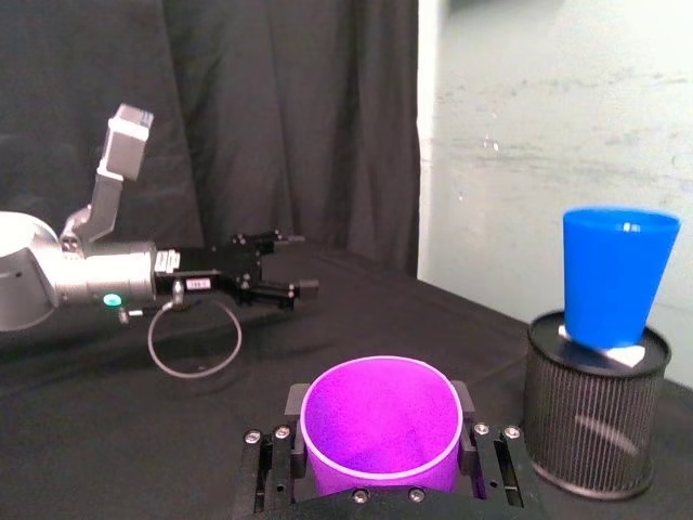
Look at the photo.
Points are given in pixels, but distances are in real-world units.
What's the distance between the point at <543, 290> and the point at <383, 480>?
80.1 cm
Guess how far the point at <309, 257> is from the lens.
81.1 cm
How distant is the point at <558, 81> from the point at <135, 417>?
78.0 cm
